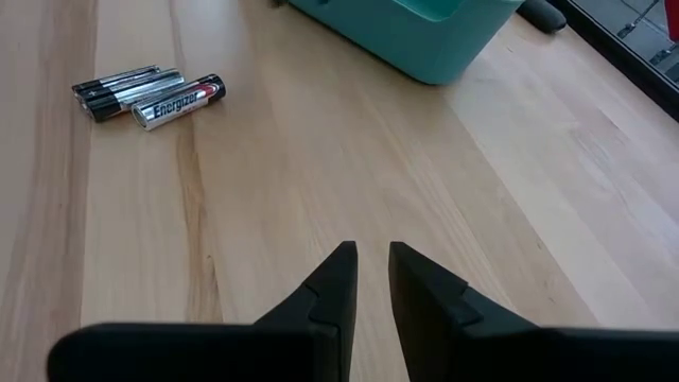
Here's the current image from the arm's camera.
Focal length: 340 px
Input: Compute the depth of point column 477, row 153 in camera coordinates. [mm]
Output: 244mm, roughly.
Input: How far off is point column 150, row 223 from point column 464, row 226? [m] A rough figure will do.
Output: About 0.16m, straight-line.
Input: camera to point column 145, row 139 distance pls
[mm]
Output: Approximately 175mm.
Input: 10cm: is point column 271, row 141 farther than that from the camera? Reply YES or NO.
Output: YES.
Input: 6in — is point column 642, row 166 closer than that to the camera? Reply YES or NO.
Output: NO.
